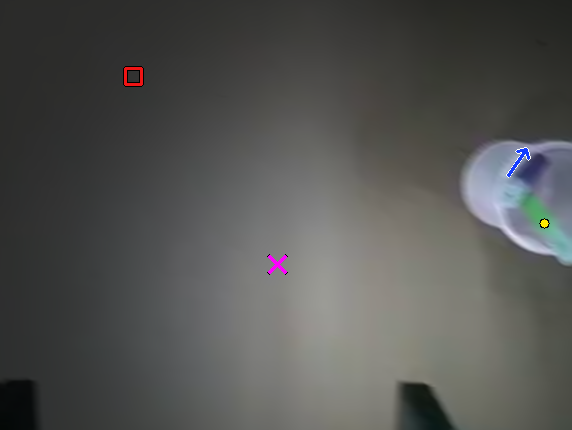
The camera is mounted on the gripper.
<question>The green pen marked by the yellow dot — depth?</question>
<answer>49.8 cm</answer>
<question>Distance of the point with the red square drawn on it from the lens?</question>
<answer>55.8 cm</answer>
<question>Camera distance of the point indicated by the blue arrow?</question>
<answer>50.0 cm</answer>
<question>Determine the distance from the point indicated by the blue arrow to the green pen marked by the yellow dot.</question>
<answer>6.1 cm</answer>
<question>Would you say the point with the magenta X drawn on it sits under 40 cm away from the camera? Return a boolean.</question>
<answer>false</answer>
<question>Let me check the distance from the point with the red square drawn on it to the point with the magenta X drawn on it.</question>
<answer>22.3 cm</answer>
